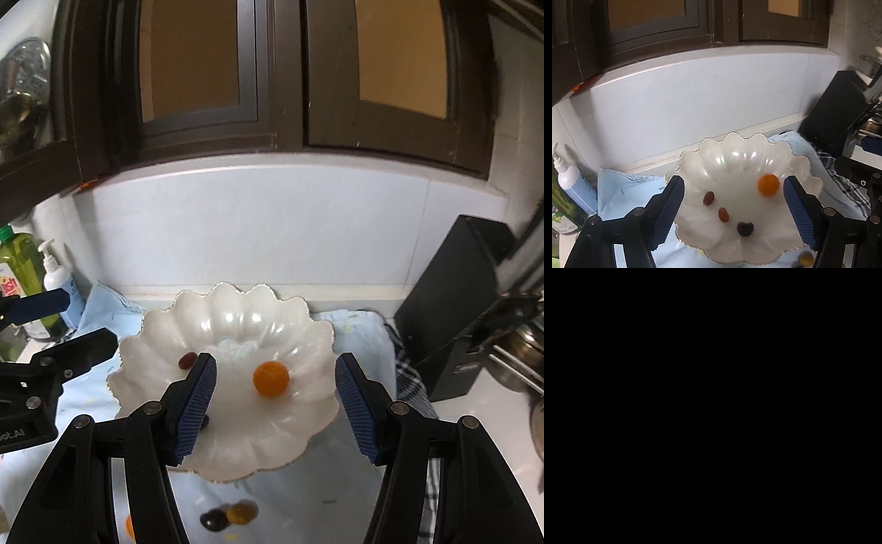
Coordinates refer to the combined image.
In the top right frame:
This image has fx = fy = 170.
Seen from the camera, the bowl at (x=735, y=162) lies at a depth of 37.3 centimeters.
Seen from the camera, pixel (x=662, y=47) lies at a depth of 34.8 centimeters.
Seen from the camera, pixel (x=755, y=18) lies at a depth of 32.2 centimeters.
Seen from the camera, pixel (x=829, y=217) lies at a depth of 6.1 centimeters.
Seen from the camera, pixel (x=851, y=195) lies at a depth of 27.6 centimeters.
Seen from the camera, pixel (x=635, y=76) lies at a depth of 25.3 centimeters.
